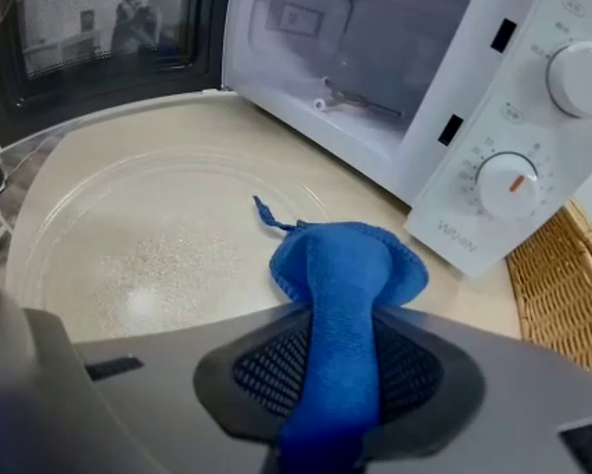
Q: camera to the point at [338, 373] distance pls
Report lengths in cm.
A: That's 8.8 centimeters.
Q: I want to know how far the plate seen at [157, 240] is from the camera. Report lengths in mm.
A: Roughly 150 millimeters.
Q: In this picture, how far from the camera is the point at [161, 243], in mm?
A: The depth is 150 millimeters.
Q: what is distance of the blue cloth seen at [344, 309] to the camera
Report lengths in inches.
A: About 4.0 inches from the camera.
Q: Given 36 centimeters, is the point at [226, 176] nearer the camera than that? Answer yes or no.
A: Yes
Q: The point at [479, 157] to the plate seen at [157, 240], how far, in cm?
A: I'd say 23.1 centimeters.
